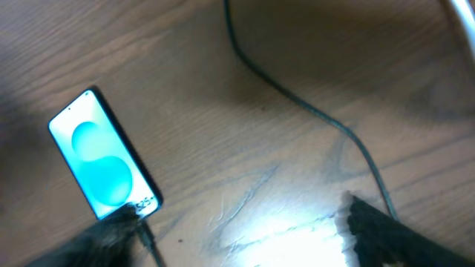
How wide does the hand have to open to take the phone @ (x=113, y=176)? A rough figure will do. Reply in plain English.
The width of the phone @ (x=113, y=176) is 3 inches.
How far into the scene is the phone @ (x=113, y=176), counting from the camera? A rough figure will do. Reply in plain English.
The phone @ (x=113, y=176) sits 10 inches from the camera.
